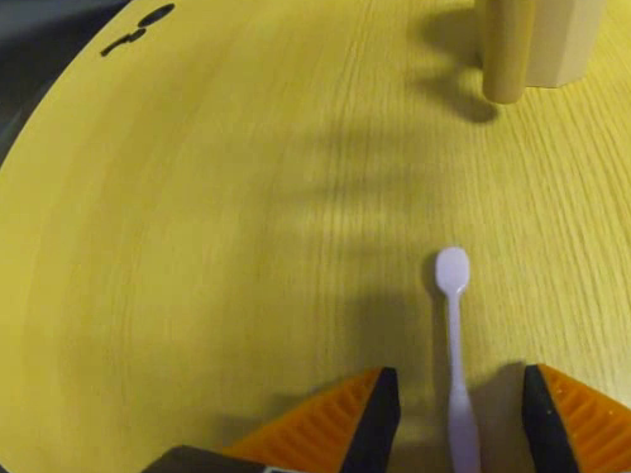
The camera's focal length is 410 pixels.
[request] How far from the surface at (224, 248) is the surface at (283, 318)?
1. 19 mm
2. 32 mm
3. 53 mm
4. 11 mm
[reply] 3
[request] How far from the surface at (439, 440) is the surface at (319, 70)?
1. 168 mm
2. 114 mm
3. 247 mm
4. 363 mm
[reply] 3
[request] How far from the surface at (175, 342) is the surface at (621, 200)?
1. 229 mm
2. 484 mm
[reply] 1
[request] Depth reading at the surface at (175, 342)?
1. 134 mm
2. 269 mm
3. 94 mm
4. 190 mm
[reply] 4
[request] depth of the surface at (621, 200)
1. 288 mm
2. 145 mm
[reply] 2
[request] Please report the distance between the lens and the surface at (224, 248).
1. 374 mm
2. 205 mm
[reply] 2
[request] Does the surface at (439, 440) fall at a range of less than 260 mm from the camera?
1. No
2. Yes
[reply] 2
